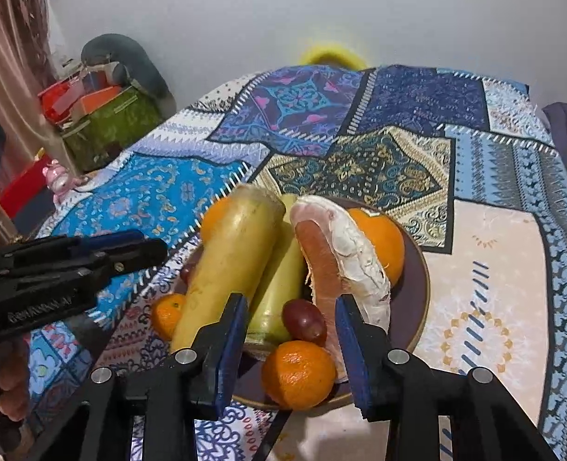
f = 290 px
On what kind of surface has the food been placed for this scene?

It rests on a plate set upon a patchwork-patterned fabric cover.

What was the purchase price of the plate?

The photo cannot show that.

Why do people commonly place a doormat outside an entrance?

A doormat allows people to wipe dirt and moisture from their shoes before entering.

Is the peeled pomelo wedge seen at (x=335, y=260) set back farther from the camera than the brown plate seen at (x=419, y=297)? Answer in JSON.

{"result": false}

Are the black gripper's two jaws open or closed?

They are open.

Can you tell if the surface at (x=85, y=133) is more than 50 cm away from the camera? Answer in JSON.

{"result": true}

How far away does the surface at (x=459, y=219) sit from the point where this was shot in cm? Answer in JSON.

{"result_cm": 22.5}

